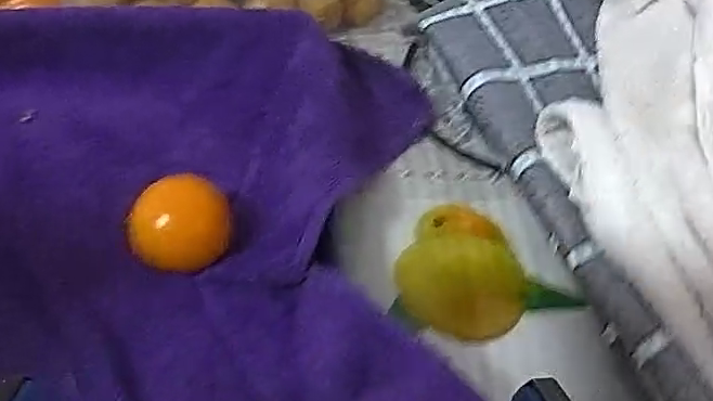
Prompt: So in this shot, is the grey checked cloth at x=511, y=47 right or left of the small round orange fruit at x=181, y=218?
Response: Right

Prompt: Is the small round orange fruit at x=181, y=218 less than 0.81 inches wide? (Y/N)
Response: N

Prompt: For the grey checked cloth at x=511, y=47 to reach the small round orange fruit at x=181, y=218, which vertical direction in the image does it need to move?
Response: Down

